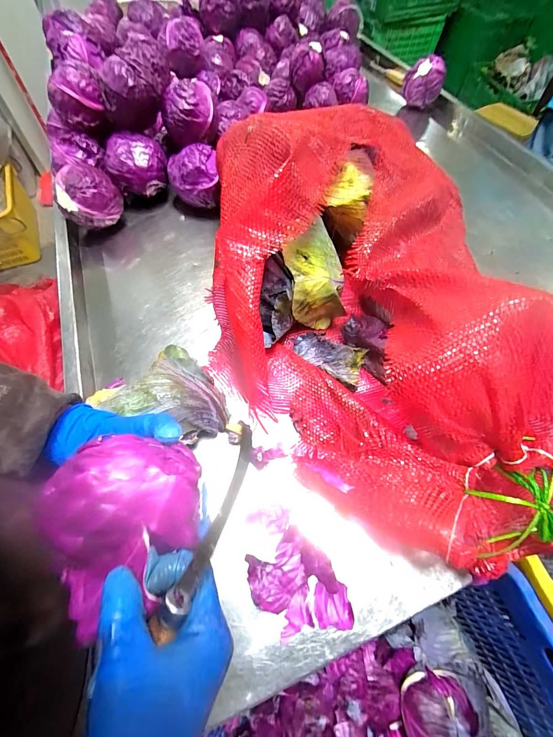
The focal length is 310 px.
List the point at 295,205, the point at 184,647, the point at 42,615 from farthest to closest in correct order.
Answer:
the point at 295,205, the point at 42,615, the point at 184,647

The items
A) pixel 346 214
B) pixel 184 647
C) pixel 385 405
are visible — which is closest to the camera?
pixel 184 647

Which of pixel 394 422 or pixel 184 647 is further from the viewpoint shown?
pixel 394 422

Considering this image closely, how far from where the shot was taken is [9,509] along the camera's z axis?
0.26 meters

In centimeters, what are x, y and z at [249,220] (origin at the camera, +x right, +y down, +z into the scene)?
(-3.4, -18.4, 38.4)

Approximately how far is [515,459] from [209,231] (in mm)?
635

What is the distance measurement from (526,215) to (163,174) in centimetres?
88.4

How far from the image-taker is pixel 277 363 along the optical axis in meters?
0.45

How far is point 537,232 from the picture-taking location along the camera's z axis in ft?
2.48

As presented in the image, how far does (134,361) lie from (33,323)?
1132 mm

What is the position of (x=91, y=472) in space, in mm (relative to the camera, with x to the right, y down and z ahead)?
(-126, 71, 211)

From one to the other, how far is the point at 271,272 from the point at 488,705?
815mm

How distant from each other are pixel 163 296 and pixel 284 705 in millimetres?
731

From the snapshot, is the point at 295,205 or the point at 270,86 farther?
the point at 270,86

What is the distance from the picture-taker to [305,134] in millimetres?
424

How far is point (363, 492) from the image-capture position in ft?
1.17

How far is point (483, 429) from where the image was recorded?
33.5 centimetres

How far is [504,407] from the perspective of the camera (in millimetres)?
319

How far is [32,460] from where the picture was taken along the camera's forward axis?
279 mm

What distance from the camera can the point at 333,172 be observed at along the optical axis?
481 millimetres

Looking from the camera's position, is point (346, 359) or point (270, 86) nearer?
point (346, 359)

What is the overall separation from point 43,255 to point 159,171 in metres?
1.79

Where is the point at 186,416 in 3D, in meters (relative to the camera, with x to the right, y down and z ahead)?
(-0.114, 0.061, 0.395)
